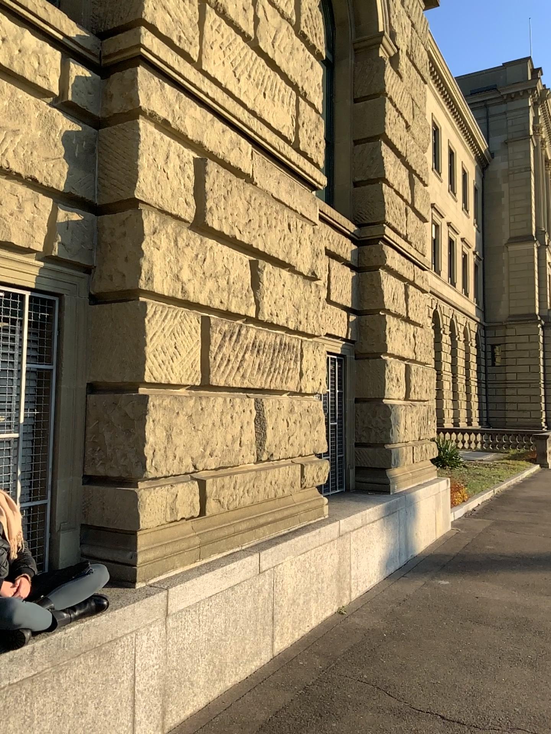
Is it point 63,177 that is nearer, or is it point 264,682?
point 63,177

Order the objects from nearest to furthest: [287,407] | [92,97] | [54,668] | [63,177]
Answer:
[54,668] < [63,177] < [92,97] < [287,407]

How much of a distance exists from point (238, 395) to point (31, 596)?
185cm

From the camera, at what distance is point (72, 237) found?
3.29 m

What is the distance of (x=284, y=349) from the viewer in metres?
4.72

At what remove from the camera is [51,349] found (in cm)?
328

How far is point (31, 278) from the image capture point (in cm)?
315

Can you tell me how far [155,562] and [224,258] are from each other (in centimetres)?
194

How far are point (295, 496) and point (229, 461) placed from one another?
0.99 metres

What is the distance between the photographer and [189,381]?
358 cm

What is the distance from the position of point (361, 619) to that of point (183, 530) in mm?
2029

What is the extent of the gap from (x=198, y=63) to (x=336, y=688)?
3.92 m

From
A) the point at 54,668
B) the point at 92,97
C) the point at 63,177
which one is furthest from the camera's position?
the point at 92,97

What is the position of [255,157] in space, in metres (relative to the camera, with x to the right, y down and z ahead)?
(-0.14, -1.50, 4.52)

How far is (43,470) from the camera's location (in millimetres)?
3219

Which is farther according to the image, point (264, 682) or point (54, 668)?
point (264, 682)

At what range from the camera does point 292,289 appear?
498 cm

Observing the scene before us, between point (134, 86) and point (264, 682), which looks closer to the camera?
point (134, 86)

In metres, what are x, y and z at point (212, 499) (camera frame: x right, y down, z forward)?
(-0.38, 0.87, 3.77)

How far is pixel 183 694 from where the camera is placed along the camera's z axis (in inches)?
127

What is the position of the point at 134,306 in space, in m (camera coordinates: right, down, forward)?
(-0.77, -0.29, 3.37)

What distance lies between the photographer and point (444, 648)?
419 cm

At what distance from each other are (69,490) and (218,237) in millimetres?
1807
